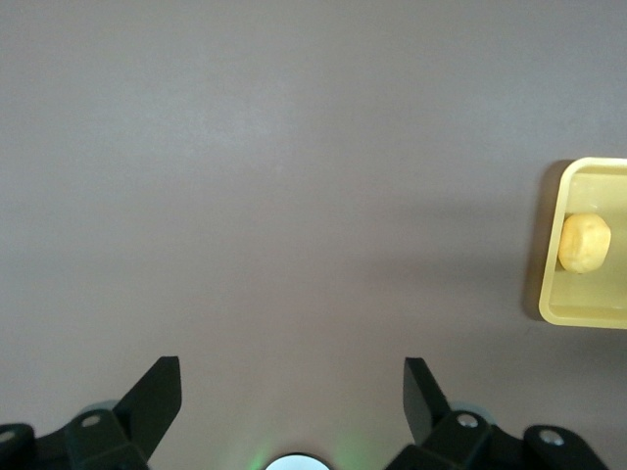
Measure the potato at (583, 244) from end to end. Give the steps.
Real size ≈ 9.0 cm
Endpoints: (578, 272), (590, 214)
Size in the image = √((590 - 578)² + (272 - 214)²) = 59 px
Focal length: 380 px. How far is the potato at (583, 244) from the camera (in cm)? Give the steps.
Distance from the camera = focal length · real size / size in the image = 380 · 9.0 / 59 = 58.0 cm
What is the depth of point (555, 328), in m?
0.63
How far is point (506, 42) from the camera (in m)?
0.55
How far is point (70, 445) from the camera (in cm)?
9.6
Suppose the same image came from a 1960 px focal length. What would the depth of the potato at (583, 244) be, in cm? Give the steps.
Distance from the camera = focal length · real size / size in the image = 1960 · 9.0 / 59 = 299.0 cm
